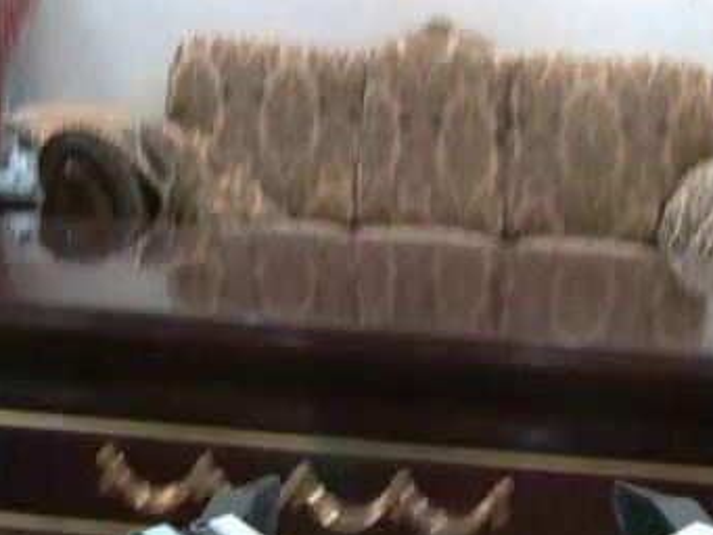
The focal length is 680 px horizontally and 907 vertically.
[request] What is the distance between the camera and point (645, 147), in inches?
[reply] About 92.0 inches.
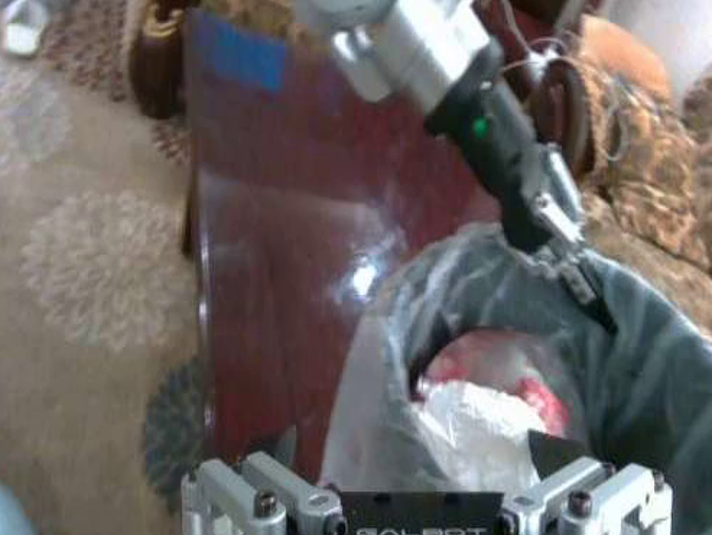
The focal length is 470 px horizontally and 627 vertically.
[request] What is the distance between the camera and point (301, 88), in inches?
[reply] About 44.1 inches.
